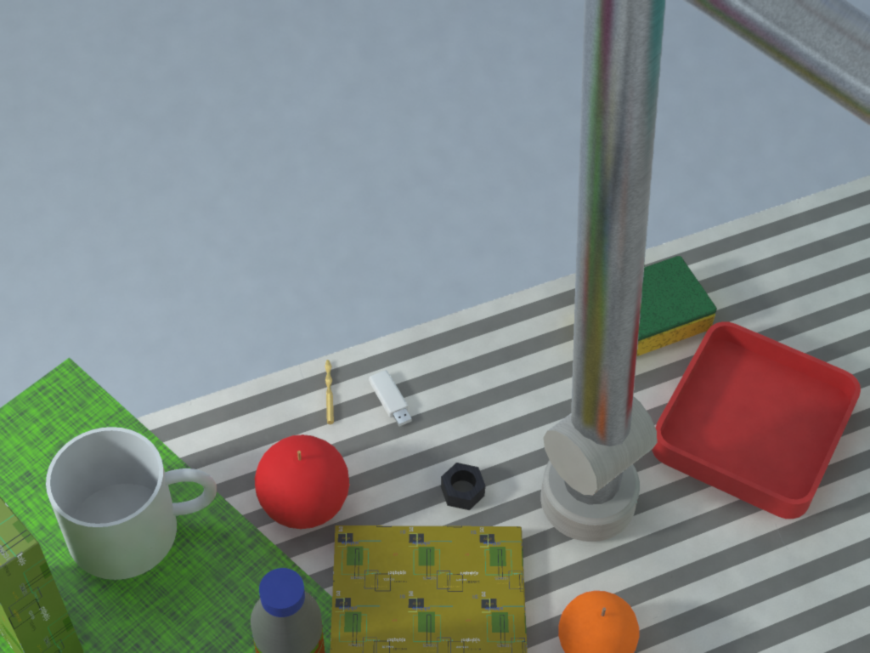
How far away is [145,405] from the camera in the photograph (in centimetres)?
236.9

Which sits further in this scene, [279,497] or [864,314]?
[864,314]

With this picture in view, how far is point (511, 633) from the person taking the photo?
112.1cm

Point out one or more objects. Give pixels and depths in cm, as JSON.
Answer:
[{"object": "tray", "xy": [756, 419], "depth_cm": 125.3}, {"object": "nut", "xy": [465, 475], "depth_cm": 120.8}]

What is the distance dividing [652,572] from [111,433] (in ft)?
1.44

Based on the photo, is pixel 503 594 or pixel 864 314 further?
pixel 864 314

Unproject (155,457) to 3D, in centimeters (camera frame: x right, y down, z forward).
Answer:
(-21.6, 10.1, 113.5)

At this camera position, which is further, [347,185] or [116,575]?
[347,185]

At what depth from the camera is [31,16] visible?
2909mm

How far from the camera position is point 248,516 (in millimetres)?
1192

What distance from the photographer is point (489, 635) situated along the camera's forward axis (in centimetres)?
112.0

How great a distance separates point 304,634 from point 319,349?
1450mm

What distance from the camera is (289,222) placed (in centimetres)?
260.5

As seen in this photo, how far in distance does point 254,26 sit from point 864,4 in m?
1.23

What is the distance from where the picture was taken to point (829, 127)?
2.77 meters

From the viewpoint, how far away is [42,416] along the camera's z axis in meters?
1.25

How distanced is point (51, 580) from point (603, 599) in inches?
15.70

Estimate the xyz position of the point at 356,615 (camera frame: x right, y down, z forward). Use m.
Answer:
(-0.060, 0.221, 1.128)
